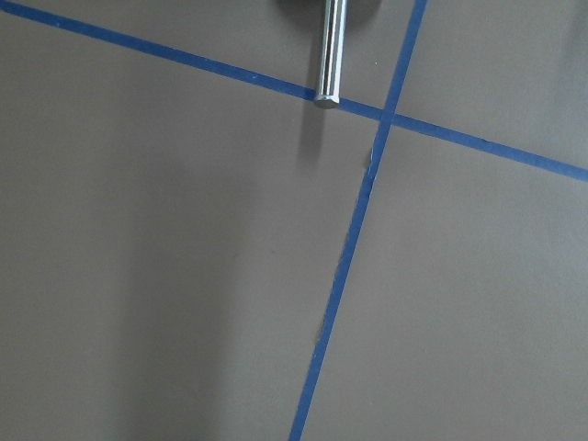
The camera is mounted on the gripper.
Prompt: Checking: how far is the surface at 487,277 from my camera right now?
Response: 0.376 m

Prompt: At what distance from the camera does the surface at 115,366 appear?
Response: 0.364 m

Prompt: How far is the surface at 282,231 from me, looking through this camera?
Response: 0.367 m

Prompt: What is the distance between the camera and the surface at 191,209?
Response: 0.363 m

